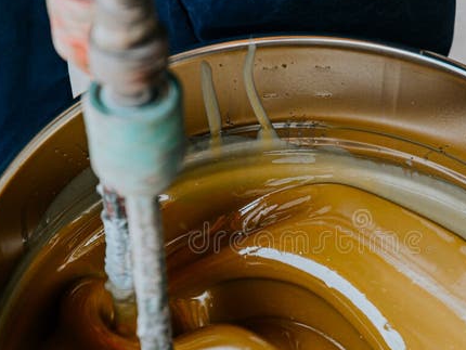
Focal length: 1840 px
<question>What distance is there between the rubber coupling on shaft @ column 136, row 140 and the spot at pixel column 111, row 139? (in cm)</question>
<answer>0.9 centimeters</answer>
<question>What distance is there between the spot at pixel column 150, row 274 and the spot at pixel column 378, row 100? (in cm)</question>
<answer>26.1 centimeters</answer>
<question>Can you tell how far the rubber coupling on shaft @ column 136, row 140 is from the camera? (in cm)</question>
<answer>66.0 centimeters</answer>
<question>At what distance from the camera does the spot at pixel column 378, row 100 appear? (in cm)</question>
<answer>96.1 centimeters</answer>
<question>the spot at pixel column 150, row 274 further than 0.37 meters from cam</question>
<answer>yep</answer>
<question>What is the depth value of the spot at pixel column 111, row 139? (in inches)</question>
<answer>26.0 inches</answer>
